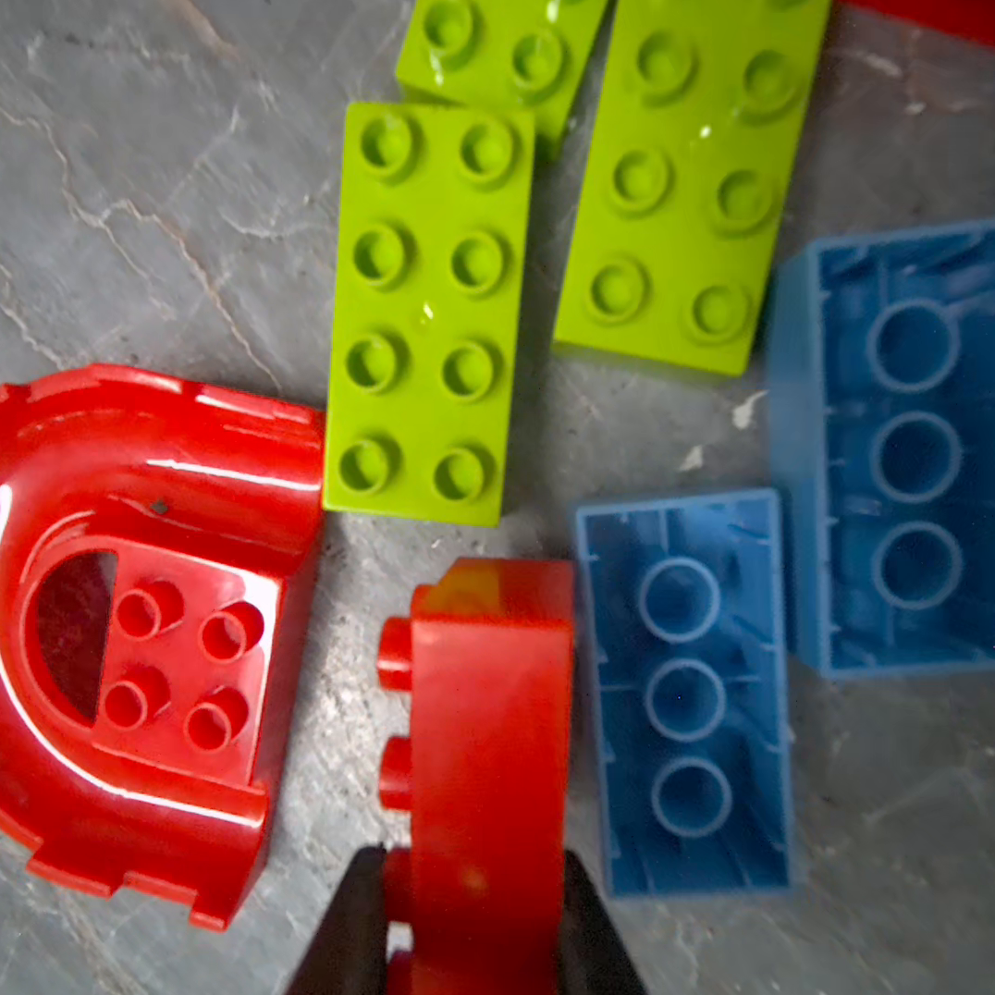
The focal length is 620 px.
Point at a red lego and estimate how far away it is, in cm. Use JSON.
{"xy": [119, 763], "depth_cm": 12.8}
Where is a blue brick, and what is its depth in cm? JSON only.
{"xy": [681, 562], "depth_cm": 10.3}
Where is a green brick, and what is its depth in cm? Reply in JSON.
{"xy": [718, 34], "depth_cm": 9.6}
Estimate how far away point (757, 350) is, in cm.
11.8
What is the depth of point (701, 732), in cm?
10.5
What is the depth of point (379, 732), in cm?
13.3
